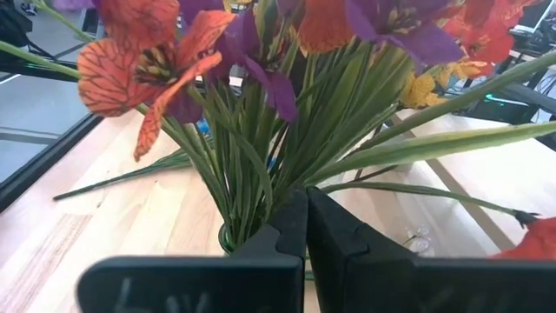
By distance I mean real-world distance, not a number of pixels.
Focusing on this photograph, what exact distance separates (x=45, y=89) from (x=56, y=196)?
2.431 m

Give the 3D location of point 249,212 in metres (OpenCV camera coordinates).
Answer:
(-0.015, 0.029, 0.144)

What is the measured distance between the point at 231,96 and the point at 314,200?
47 millimetres

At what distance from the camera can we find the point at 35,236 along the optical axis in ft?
0.953

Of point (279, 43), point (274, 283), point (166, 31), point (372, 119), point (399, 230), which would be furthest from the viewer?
point (399, 230)

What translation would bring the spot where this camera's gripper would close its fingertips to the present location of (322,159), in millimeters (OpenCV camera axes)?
(9, -17, 14)

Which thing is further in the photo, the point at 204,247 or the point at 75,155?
the point at 75,155

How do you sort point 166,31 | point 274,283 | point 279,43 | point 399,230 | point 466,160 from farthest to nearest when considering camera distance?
point 399,230 > point 466,160 > point 279,43 > point 166,31 > point 274,283

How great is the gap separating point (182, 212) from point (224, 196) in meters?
0.238

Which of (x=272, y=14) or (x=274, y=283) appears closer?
(x=274, y=283)

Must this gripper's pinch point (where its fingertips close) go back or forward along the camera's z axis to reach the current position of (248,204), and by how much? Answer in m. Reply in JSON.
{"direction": "forward", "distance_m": 0.030}

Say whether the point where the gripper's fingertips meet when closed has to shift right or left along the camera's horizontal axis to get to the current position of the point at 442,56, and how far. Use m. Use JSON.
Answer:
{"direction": "right", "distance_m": 0.034}

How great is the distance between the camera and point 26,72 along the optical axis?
1.894 ft

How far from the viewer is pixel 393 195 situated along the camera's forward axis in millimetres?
461

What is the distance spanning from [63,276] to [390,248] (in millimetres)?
318

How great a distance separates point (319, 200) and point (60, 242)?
0.322m

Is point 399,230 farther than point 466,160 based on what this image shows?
Yes

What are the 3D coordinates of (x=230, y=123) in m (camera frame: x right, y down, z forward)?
(-0.018, -0.012, 0.107)

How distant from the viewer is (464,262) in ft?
0.112

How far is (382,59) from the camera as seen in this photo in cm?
10.2

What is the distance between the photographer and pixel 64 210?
323mm

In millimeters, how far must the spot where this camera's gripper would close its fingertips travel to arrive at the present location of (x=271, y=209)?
33

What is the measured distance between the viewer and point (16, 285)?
0.817ft

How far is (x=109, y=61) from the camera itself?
2.44 inches

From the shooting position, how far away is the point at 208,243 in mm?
322

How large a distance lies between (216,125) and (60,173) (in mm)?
376

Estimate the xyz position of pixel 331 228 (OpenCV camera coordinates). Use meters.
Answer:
(0.014, 0.019, 0.072)
